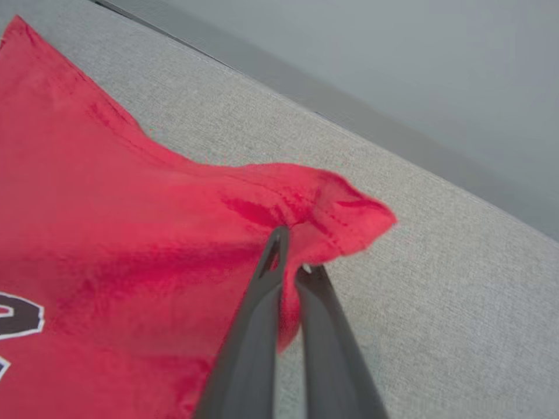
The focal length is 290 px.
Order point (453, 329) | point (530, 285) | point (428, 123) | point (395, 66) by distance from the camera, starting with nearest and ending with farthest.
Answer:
point (453, 329) → point (530, 285) → point (395, 66) → point (428, 123)

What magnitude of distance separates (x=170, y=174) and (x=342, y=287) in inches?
5.42

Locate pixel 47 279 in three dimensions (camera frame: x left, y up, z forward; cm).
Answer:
(13.1, -4.0, 15.7)

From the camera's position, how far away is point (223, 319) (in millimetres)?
159

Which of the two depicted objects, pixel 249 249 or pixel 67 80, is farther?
pixel 67 80

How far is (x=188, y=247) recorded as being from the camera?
16.8 centimetres

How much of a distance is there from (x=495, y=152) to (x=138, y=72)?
1.475 ft

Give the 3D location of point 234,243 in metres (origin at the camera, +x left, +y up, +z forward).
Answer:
(0.027, -0.020, 0.169)

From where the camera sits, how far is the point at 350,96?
0.444 m

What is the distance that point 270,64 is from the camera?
0.463 m

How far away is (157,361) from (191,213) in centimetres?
8.4

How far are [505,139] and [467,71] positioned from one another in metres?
0.117

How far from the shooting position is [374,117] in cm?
45.6

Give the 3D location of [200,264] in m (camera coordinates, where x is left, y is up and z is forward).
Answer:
(0.047, -0.033, 0.169)

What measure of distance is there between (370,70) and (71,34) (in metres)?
0.339

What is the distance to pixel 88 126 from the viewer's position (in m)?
0.194

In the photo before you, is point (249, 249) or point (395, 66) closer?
point (249, 249)

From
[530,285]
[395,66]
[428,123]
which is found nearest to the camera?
[530,285]

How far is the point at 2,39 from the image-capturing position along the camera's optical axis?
21.4cm

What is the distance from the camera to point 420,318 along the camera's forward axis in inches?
7.77

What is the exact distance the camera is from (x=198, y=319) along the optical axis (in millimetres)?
160

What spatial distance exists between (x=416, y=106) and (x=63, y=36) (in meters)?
0.409
